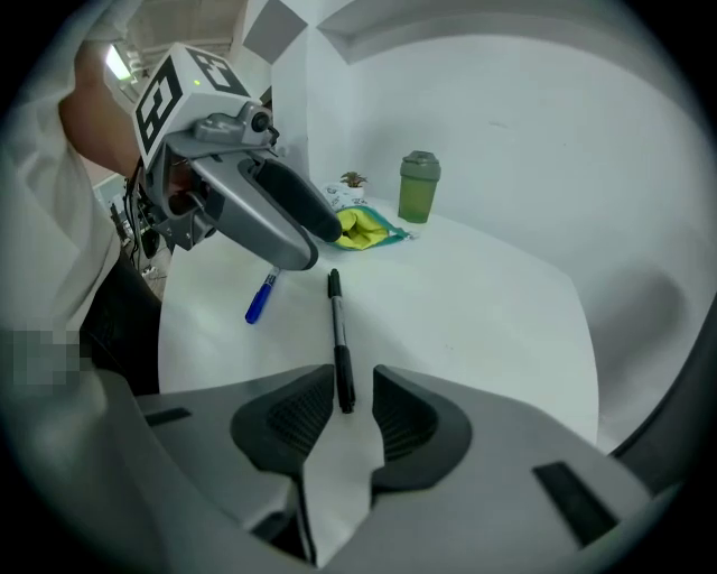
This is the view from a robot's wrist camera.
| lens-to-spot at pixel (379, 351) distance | 13.5 centimetres. |
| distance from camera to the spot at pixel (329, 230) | 15.3 centimetres. |
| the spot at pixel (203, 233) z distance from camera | 11.2 centimetres. |
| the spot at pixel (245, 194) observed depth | 7.7 centimetres. |
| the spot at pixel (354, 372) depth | 12.0 centimetres. |
